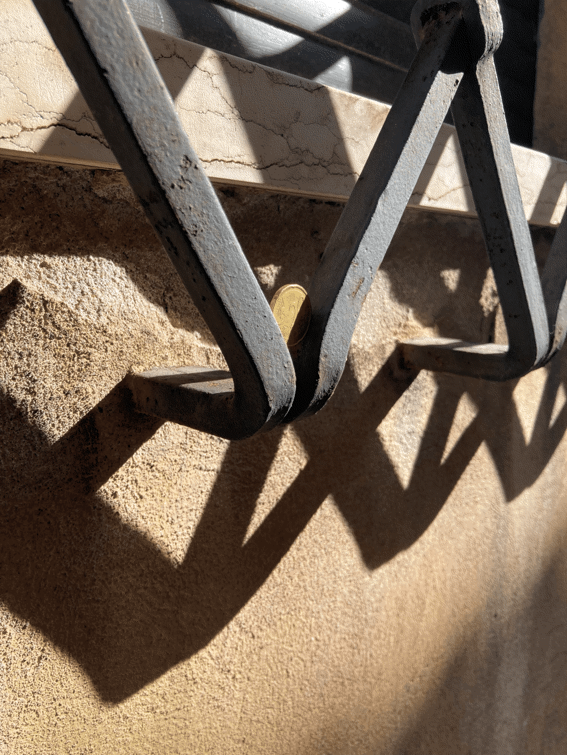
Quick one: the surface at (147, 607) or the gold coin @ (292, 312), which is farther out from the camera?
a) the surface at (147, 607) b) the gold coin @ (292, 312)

a

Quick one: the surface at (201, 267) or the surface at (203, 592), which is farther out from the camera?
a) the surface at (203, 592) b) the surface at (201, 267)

a

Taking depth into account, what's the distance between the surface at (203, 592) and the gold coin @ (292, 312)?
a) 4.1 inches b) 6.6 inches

b

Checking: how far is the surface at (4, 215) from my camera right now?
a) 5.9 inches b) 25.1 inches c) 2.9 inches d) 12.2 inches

d

